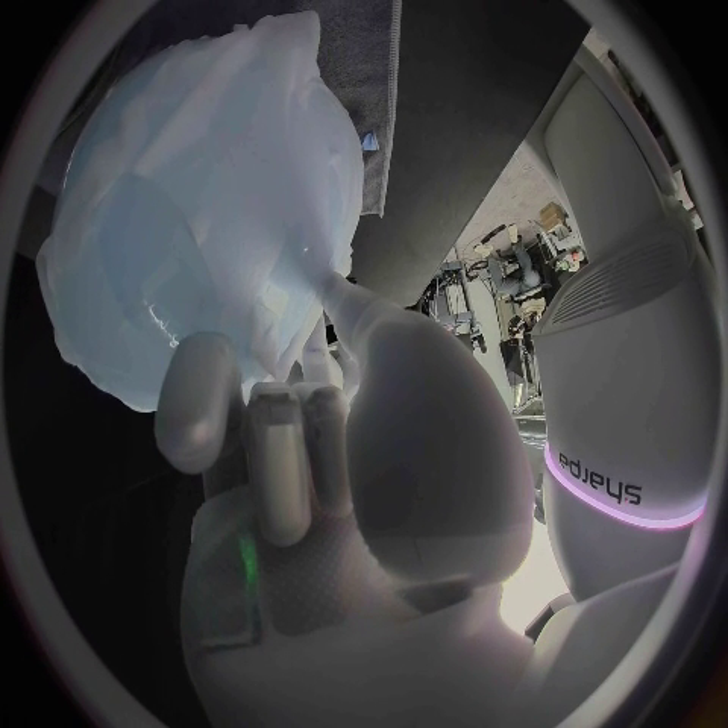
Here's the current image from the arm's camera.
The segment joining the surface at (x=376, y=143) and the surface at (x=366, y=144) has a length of 1.1 centimetres.
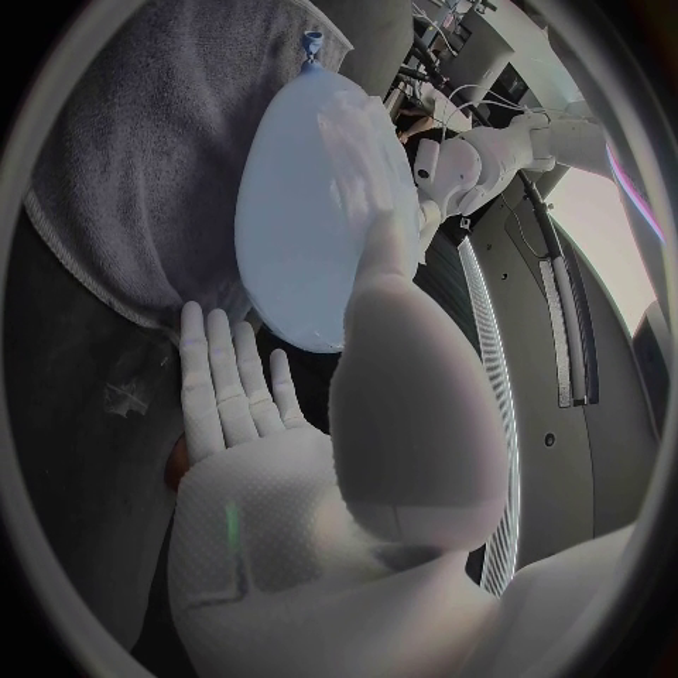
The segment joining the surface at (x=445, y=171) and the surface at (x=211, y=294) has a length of 36.3 centimetres.
